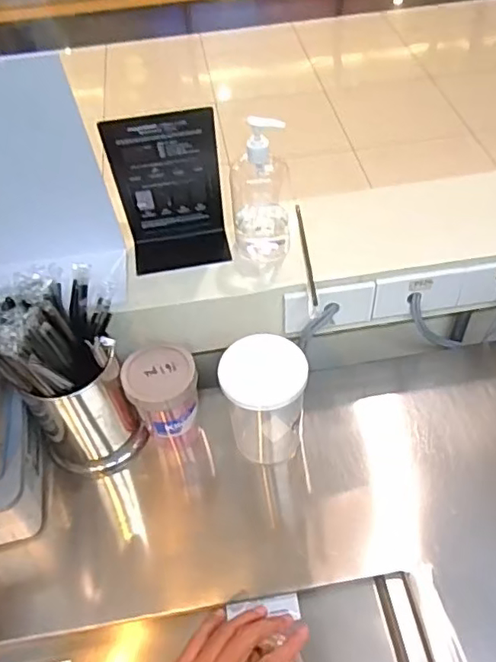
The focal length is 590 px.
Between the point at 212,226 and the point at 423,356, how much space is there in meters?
0.362

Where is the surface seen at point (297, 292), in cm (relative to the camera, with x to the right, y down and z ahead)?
(6.3, -4.8, 74.5)

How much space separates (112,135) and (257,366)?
0.982 feet

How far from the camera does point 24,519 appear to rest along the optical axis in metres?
0.682

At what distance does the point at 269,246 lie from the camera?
77.9cm

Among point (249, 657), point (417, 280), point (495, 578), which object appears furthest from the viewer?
point (417, 280)

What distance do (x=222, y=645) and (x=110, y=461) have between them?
1.113 feet

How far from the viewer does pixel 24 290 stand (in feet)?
2.022

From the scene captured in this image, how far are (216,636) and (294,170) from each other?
2227mm

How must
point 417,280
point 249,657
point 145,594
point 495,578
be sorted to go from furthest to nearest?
point 145,594 > point 417,280 > point 495,578 > point 249,657

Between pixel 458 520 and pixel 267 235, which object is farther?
pixel 267 235

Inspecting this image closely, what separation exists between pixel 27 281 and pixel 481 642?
61.3cm

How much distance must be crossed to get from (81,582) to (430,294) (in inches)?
26.51

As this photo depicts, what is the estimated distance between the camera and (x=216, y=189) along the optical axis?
2.459 feet

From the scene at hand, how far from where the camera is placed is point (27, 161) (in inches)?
32.75

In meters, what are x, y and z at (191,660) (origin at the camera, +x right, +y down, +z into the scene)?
(-0.050, 0.293, 0.514)

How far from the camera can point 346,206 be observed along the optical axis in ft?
2.851

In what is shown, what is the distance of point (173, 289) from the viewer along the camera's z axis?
75.7 centimetres

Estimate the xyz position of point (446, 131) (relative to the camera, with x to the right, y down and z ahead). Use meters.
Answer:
(0.917, -0.920, 2.703)

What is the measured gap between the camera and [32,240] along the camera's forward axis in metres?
0.884

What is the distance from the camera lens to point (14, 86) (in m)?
0.765

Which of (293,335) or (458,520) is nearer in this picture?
(458,520)
